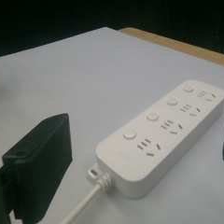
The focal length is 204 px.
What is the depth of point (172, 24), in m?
1.395
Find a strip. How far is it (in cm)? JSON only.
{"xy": [163, 135], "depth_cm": 23.0}
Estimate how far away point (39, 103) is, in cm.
35.4
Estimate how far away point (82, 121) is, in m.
0.306
